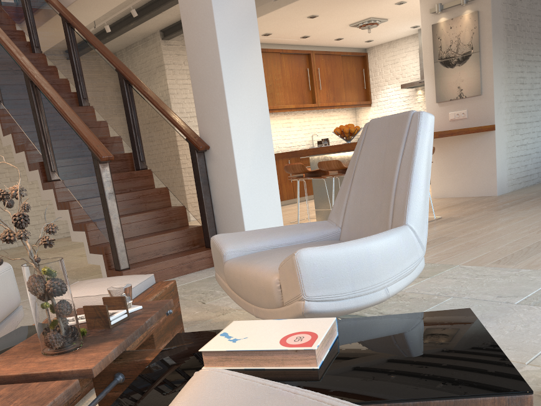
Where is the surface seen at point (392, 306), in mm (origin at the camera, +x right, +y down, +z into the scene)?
(669, 564, 2915)

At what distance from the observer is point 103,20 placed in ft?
26.8

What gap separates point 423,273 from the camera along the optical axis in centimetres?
358

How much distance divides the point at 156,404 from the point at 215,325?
1.78m

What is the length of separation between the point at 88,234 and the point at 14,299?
177 centimetres

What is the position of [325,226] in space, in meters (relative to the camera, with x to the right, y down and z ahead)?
(0.29, 0.13, 2.88)

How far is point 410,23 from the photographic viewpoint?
10032 millimetres

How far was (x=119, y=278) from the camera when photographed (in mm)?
2510

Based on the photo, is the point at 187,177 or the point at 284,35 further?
the point at 284,35

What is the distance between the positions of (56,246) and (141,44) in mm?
3660

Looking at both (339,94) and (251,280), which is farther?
(339,94)

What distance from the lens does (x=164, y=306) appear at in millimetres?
2013

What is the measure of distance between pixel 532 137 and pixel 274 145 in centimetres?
458

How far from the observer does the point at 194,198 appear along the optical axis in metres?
5.02

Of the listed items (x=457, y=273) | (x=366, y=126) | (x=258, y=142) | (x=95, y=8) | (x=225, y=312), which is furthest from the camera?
(x=95, y=8)

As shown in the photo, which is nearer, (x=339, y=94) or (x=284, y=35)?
(x=284, y=35)

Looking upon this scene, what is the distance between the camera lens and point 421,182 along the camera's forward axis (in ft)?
7.99

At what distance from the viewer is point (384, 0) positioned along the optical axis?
819 cm

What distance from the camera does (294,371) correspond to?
1319 millimetres

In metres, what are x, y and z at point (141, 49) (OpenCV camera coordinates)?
(-2.14, -2.51, 9.59)

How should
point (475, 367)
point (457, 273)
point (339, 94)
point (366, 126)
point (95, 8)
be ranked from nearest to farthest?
point (475, 367) → point (366, 126) → point (457, 273) → point (95, 8) → point (339, 94)

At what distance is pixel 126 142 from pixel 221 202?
5.05ft

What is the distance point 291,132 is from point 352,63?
2055 millimetres
